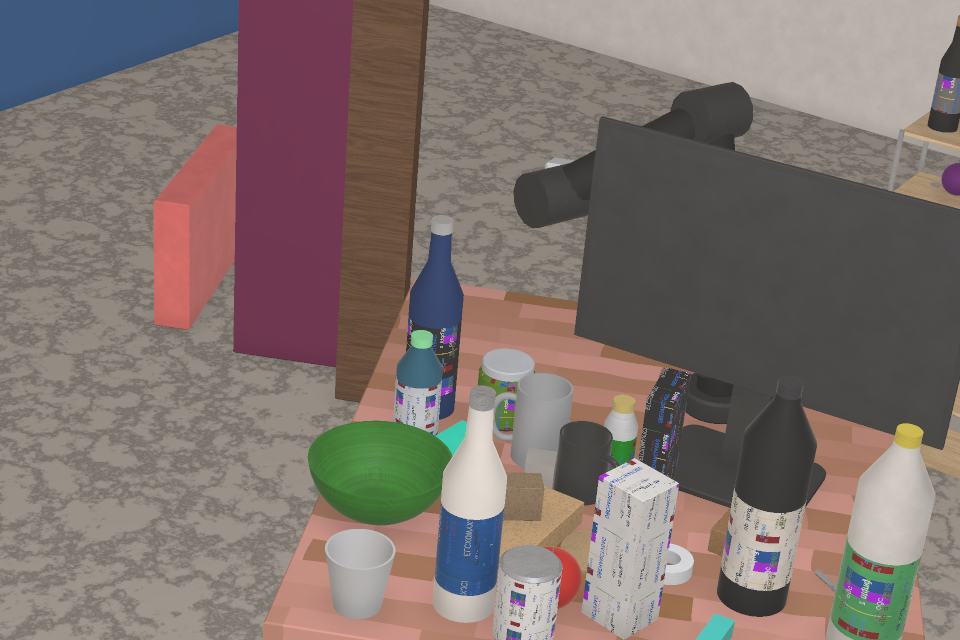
| lens-to-cup at pixel (359, 571) distance | 7 ft |
| pixel (454, 11) vs the bottle at pixel (884, 544) farther | Pixel (454, 11) |
| nearer the camera, pixel (502, 586) or pixel (391, 170) | Pixel (502, 586) |
| pixel (806, 434) depth | 7 ft |
| closer one (pixel (194, 465), pixel (414, 423)) | Pixel (414, 423) |
